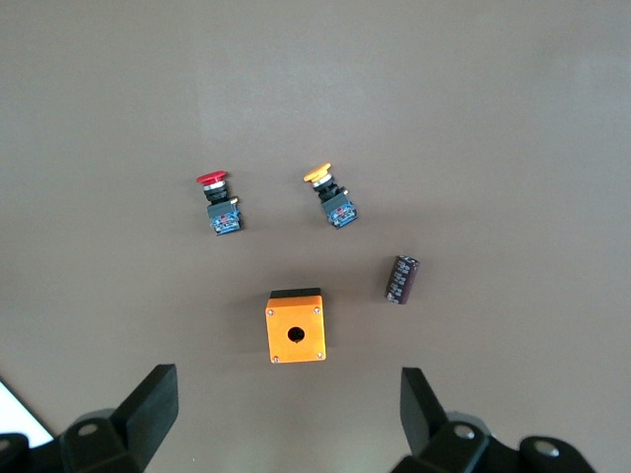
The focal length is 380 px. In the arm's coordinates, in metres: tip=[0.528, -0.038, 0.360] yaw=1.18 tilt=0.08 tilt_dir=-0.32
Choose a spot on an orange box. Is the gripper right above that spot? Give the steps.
Orange box: pixel (296, 333)
Spot straight below the gripper: (305, 230)
Offset right in the picture ≈ -0.014 m
Offset up in the picture ≈ -0.133 m
Picture right, in the arm's axes = (cos(yaw), sin(yaw)) = (cos(1.18), sin(1.18)) = (0.381, 0.925)
Picture up, in the arm's axes = (-sin(yaw), cos(yaw)) = (-0.925, 0.381)
Move = offset right × picture right + offset up × picture up = -0.014 × (0.381, 0.925) + (-0.133) × (-0.925, 0.381) = (0.118, -0.064) m
Goal = tip + move = (0.528, -0.038) + (0.118, -0.064) = (0.646, -0.102) m
Distance to move = √(0.118² + (-0.064)²) = 0.134 m
Lined up (within 0.02 m)? 0.134 ≥ 0.02, so no
